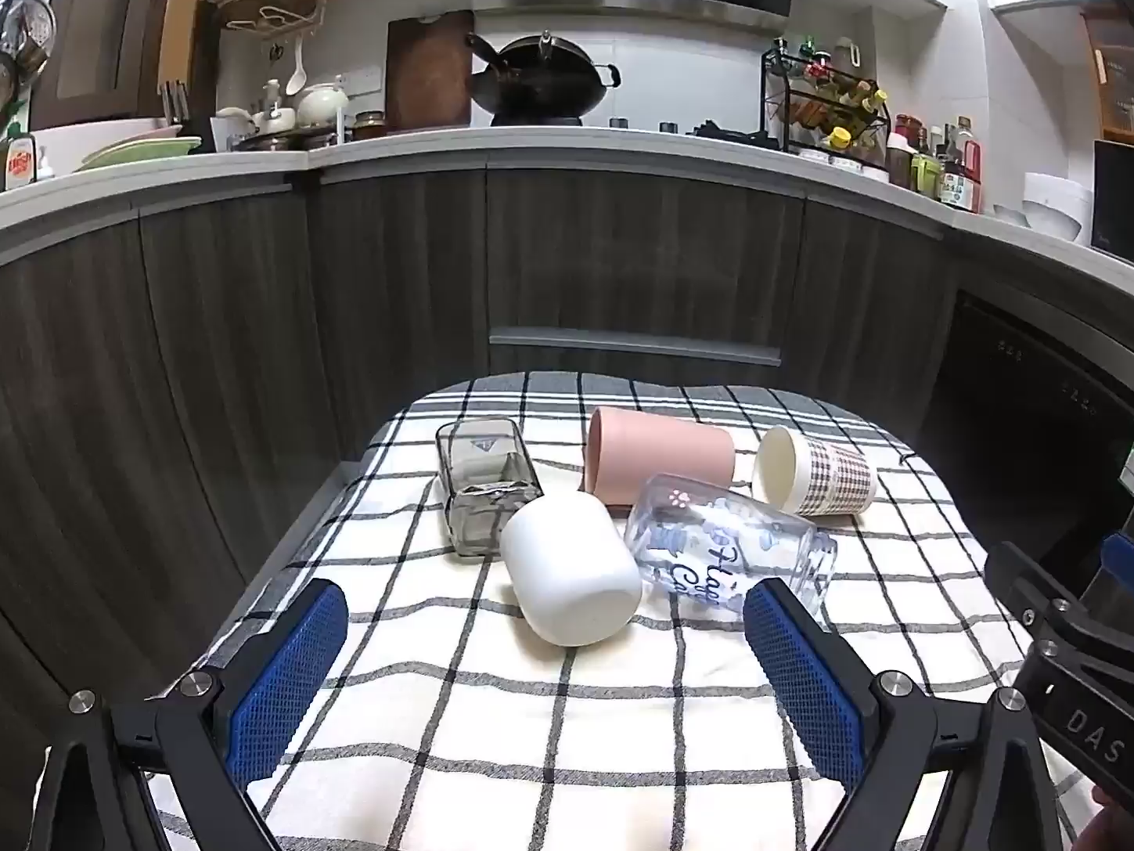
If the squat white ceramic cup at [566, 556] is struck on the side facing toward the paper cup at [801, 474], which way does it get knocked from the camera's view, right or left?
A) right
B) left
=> B)
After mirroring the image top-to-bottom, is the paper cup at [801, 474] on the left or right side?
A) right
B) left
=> A)
